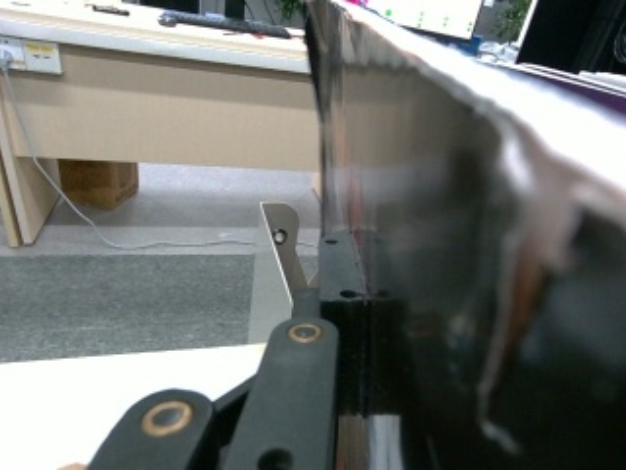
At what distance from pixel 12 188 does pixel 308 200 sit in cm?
118.7

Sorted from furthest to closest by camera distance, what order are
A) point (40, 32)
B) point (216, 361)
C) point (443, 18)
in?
point (443, 18), point (40, 32), point (216, 361)

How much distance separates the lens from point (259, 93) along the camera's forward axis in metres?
1.361

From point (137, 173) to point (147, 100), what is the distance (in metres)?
0.668

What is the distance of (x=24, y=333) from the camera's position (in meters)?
1.142

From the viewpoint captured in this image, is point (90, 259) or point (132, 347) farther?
point (90, 259)

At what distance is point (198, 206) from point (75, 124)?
2.169 feet

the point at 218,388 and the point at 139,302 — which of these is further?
the point at 139,302

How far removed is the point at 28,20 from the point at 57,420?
1.214 m

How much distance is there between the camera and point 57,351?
1.115 metres

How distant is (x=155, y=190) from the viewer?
6.330 ft

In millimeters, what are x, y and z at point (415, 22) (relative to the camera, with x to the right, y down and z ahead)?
(420, -865, 1708)

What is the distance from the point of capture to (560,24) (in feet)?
3.694

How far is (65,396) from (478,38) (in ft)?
6.446

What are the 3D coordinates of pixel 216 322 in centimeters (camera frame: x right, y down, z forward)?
(-29.3, 26.5, 130.2)

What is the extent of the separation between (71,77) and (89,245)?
1.894 ft

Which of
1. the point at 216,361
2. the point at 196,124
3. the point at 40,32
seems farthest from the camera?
the point at 196,124

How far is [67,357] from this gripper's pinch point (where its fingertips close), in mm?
1222

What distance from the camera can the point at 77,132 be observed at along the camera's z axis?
1.307 metres

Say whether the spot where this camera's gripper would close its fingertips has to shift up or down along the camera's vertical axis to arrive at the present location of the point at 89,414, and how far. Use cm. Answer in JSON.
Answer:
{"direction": "down", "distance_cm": 11.7}

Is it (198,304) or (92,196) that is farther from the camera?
(92,196)

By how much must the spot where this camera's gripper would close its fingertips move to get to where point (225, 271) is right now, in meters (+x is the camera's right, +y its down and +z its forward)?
(-0.321, 0.121, 1.407)

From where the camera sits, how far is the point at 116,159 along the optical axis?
1379 mm

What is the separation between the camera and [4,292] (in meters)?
1.253

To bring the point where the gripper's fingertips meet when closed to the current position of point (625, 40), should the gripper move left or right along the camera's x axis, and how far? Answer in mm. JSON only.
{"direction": "right", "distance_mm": 776}

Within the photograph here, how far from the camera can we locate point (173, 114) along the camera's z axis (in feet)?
4.390

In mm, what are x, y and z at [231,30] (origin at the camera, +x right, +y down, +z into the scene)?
(-271, -687, 1431)
